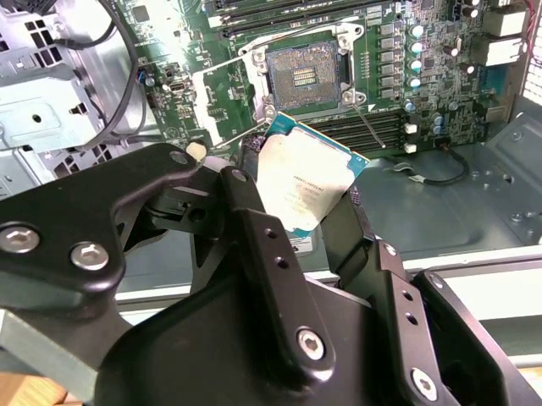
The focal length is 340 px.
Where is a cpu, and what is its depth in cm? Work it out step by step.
Pixel: (309, 178)
Edges: (258, 156), (338, 200)
Size in the image = sqrt((338 - 258)^2 + (200 - 156)^2) = 91 px
Actual size: about 4.1 cm
Distance from the camera = focal length * actual size / size in the image = 340 * 4.1 / 91 = 15.3 cm
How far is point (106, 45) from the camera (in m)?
0.291
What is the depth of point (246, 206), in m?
0.099
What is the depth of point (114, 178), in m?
0.087
